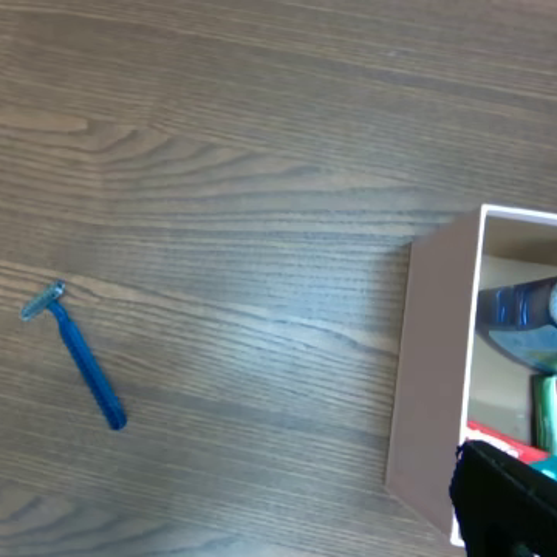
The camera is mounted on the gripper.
Query: Seen in this image, does the box @ (506, 245) lie right or left of the gripper?
Result: Right.
Query: The box @ (506, 245) is the target. Which way does the blue razor @ (47, 300) have to move in the image to reach it, right or left?
Result: Right.
Query: gripper goes 11 cm forward, fingertips short of the box @ (506, 245)?
Result: Yes.
Query: Is 53 cm of forward travel enough to carry the fingertips beyond the point where they line up with the blue razor @ (47, 300)?
Result: Yes.
